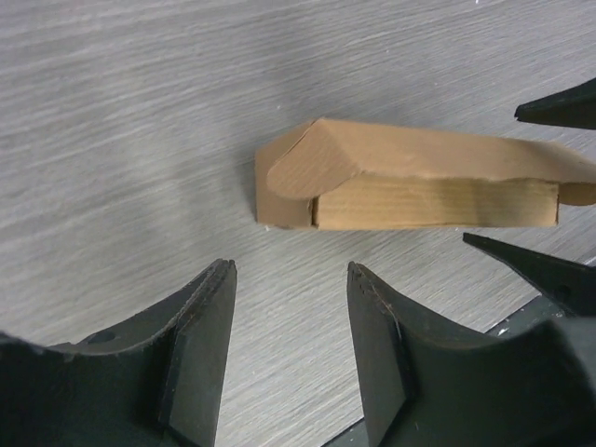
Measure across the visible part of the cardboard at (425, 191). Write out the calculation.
True span ≈ 5.0 cm
Edge pixels: (425, 129), (425, 226)
Span in the image = 226 - 129 = 97 px
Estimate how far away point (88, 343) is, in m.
0.068
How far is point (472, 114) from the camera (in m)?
0.327
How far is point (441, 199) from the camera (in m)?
0.198
